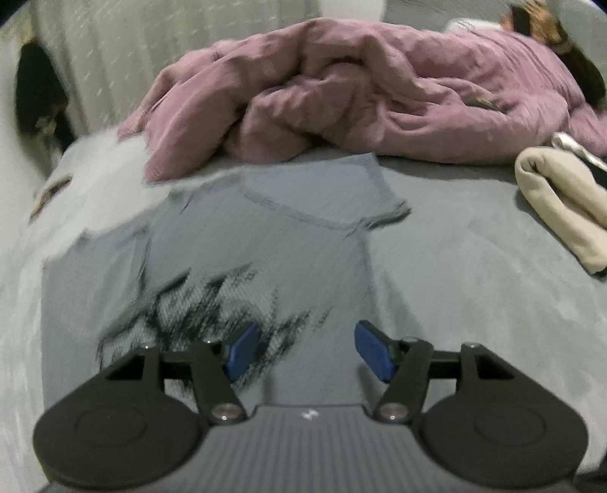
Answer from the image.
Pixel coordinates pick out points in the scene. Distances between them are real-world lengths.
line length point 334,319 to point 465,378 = 15.1 centimetres
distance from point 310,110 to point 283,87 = 6.1 centimetres
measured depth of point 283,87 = 36.6 centimetres
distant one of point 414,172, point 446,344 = Point 414,172
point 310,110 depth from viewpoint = 36.3 centimetres
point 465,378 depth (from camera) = 6.7 centimetres
